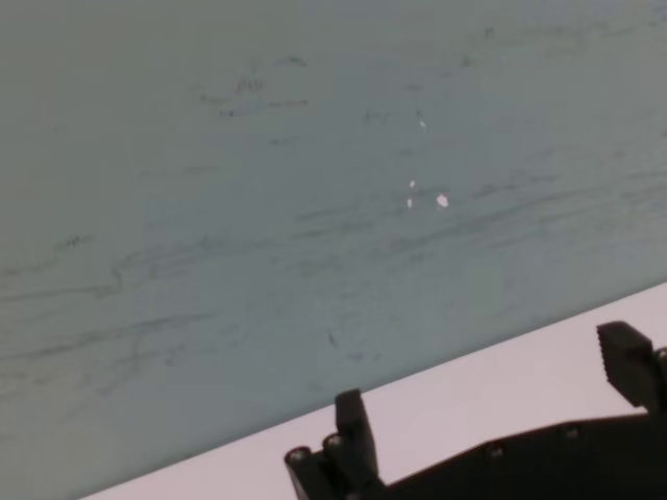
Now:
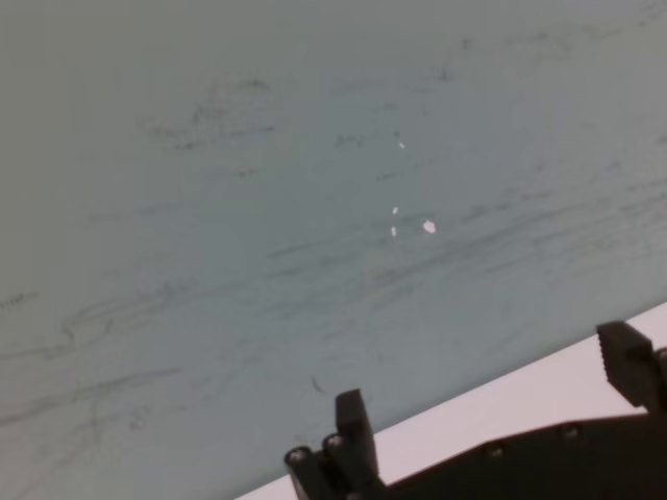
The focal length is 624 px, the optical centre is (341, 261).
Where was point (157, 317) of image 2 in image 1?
[194, 266]
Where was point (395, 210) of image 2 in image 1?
[412, 184]
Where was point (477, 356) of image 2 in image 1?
[478, 323]
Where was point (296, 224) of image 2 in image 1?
[322, 191]
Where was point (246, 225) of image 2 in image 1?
[277, 189]
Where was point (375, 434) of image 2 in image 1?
[381, 387]
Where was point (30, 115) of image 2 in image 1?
[94, 77]
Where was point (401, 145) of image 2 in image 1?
[422, 124]
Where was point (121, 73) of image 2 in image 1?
[175, 44]
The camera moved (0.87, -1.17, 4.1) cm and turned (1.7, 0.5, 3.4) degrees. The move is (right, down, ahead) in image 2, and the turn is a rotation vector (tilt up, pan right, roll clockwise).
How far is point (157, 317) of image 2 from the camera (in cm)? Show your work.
Match in image 1: (194, 266)
Lens distortion: small
Without the rotation = (194, 266) rotated by (-1.7, -0.5, -3.4) degrees = (189, 293)
Disparity in x = 189 - 157 = 32 px
Pixels from centre = 189 - 341 = -152 px
Depth = (focal length * move right - pixels from centre * move ahead) / disparity = (624 * 0.87 - (-152) * 4.1) / 32 = (542.88 - (-623.2)) / 32 = 1166.08 / 32 = 36.4 cm
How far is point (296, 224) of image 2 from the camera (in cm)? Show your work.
Match in image 1: (322, 191)
Lens distortion: small
Without the rotation = (322, 191) rotated by (-1.7, -0.5, -3.4) degrees = (313, 211)
Disparity in x = 313 - 296 = 17 px
Pixels from centre = 313 - 341 = -28 px
Depth = (focal length * move right - pixels from centre * move ahead) / disparity = (624 * 0.87 - (-28) * 4.1) / 17 = (542.88 - (-114.8)) / 17 = 657.68 / 17 = 38.7 cm
